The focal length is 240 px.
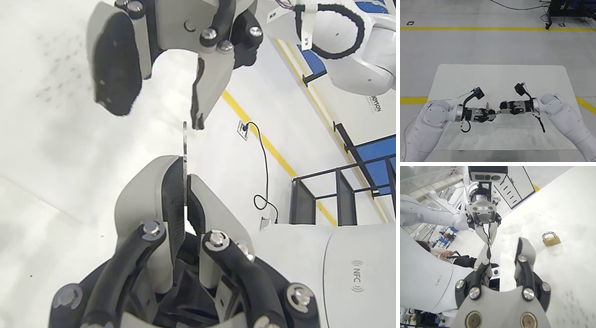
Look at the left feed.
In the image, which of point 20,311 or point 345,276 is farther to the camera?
point 345,276

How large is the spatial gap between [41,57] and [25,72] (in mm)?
29

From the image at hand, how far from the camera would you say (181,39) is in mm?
169

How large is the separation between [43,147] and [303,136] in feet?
9.571

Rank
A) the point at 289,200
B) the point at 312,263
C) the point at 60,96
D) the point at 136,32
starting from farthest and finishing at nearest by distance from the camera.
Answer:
1. the point at 289,200
2. the point at 312,263
3. the point at 60,96
4. the point at 136,32

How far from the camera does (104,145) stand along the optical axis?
0.950 feet

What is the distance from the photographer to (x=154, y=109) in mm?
366

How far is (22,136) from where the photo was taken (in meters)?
0.227

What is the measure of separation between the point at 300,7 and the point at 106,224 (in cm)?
28.3

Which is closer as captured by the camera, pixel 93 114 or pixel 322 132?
pixel 93 114

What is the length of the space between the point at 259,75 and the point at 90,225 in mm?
2385

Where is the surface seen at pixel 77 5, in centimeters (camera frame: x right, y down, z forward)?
(-16.0, -20.8, 31.2)

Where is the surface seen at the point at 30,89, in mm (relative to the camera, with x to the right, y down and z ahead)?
(-176, -78, 243)

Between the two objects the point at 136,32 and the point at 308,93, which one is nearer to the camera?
the point at 136,32

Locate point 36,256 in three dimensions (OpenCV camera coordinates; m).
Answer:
(-0.153, 0.087, 0.210)

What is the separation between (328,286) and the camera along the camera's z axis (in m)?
0.295

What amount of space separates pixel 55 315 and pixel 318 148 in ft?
11.235

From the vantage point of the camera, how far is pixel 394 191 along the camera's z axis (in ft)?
5.413

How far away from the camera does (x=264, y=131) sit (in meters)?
2.116

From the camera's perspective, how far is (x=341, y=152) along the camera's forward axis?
395.9 cm

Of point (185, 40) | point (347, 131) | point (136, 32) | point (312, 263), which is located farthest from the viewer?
point (347, 131)

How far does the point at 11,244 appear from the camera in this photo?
0.198 m

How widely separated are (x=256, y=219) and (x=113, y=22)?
171.2cm
